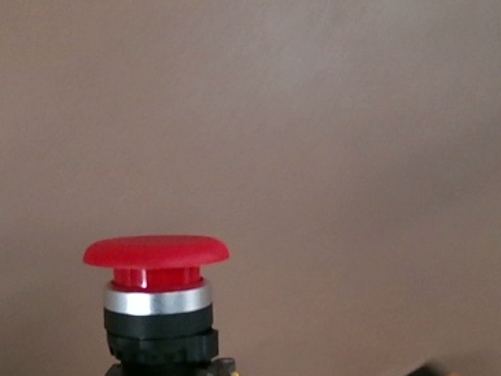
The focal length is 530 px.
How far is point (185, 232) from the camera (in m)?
0.410
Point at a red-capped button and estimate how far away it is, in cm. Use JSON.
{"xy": [162, 262], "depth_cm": 13.2}
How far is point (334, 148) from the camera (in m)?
0.409
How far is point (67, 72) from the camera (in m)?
0.388
